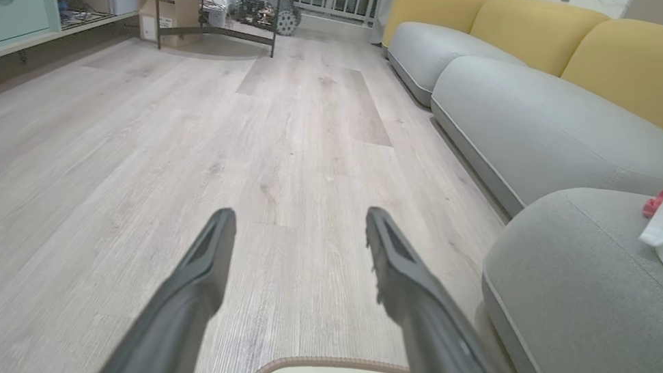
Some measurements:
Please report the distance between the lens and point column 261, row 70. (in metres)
1.968 m
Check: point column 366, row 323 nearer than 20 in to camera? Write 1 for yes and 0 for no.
0
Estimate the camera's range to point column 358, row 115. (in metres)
1.697 m
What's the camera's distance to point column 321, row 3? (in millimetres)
3699 mm
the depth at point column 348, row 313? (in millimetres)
703 mm
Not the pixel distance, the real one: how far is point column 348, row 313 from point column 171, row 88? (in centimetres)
130.1 cm
